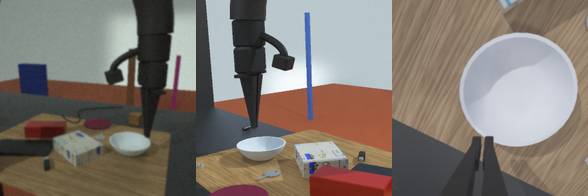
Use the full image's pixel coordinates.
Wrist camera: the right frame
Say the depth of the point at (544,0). The range from the camera to the point at (544,0) is 14.7 cm.
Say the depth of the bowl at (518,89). The range from the camera to the bowl at (518,89) is 16.7 cm.
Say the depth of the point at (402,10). The range from the camera to the point at (402,10) is 15.3 cm.
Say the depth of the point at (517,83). The range from the camera to the point at (517,83) is 16.5 cm.
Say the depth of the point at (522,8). The range from the camera to the point at (522,8) is 15.0 cm.
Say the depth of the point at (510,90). The range from the camera to the point at (510,90) is 16.7 cm.
